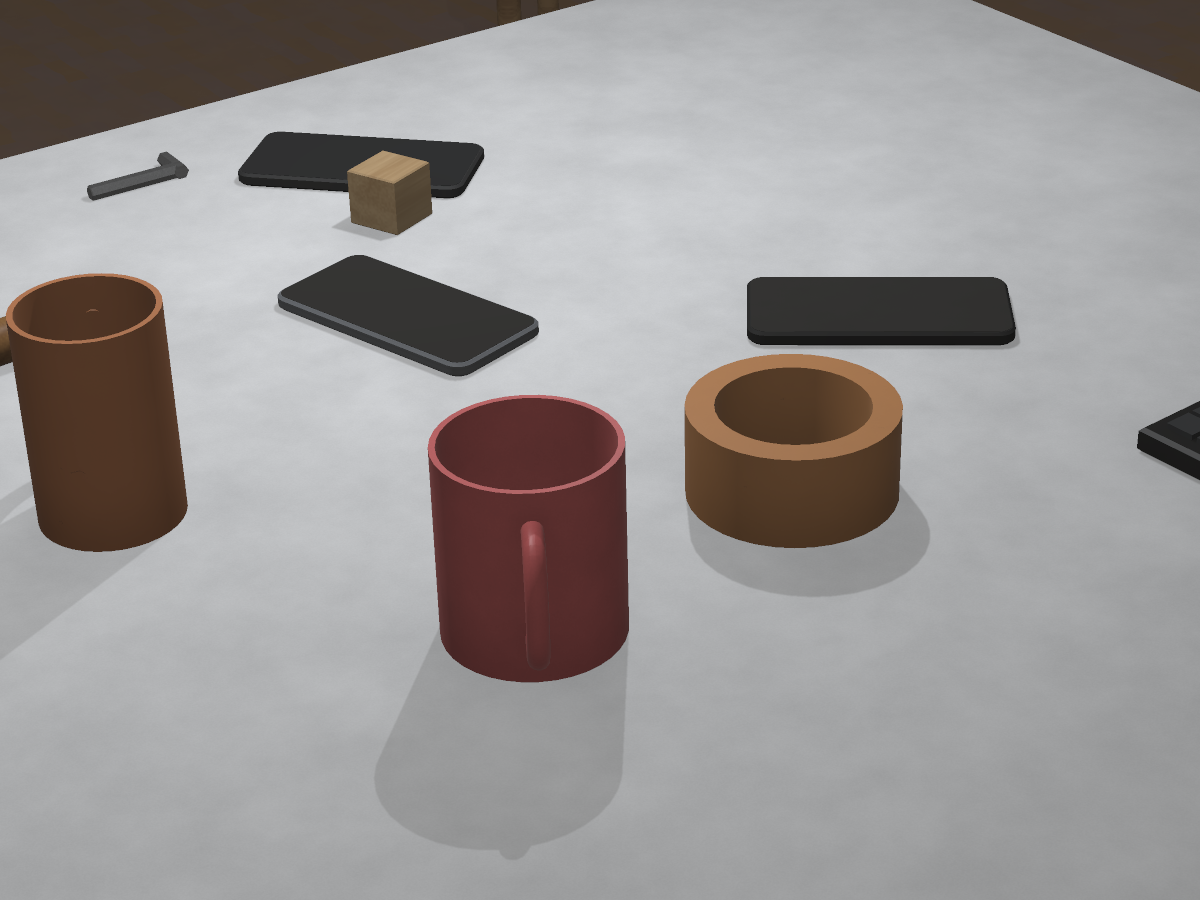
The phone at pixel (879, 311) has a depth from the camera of 138cm.
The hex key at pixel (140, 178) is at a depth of 156cm.
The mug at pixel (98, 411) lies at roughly 117cm from the camera.
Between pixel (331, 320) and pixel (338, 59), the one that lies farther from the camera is pixel (338, 59).
